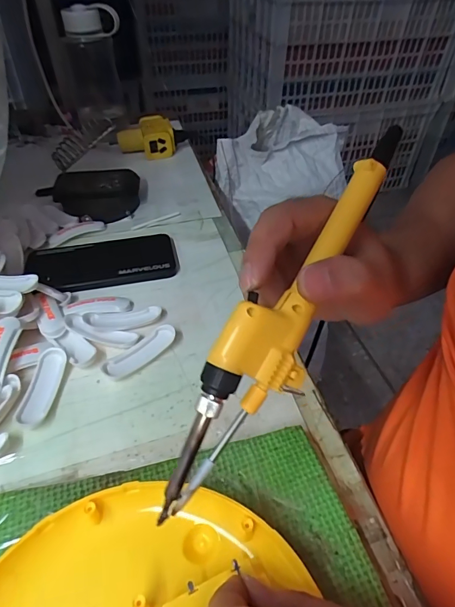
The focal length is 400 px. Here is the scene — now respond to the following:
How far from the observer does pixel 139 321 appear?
0.382 metres

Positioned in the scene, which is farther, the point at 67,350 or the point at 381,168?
the point at 67,350

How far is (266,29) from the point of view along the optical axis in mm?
1495

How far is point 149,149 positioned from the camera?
0.649 meters

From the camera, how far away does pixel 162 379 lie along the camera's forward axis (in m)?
0.339

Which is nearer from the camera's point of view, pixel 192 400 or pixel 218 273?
pixel 192 400

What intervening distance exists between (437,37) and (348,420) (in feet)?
5.493

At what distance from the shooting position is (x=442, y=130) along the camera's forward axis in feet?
6.256

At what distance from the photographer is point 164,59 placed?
192.4 cm

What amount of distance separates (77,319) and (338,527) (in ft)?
0.893

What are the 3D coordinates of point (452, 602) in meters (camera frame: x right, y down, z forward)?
(0.120, 0.159, 0.214)

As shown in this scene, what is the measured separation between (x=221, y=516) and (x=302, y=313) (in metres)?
0.125

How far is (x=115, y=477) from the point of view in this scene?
264mm

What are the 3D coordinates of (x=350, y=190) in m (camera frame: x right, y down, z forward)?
(0.068, -0.062, 0.222)

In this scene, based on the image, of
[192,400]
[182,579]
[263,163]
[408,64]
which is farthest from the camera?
[408,64]

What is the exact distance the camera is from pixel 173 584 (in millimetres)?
213

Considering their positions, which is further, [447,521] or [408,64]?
[408,64]

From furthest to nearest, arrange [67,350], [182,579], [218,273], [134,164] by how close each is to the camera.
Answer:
[134,164], [218,273], [67,350], [182,579]

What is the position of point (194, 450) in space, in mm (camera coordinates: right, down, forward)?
(-16, 70, 191)

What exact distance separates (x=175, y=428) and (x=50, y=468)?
0.091 m

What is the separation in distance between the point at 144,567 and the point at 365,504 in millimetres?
146

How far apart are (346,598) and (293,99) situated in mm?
1740

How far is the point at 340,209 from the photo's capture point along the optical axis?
0.725 ft
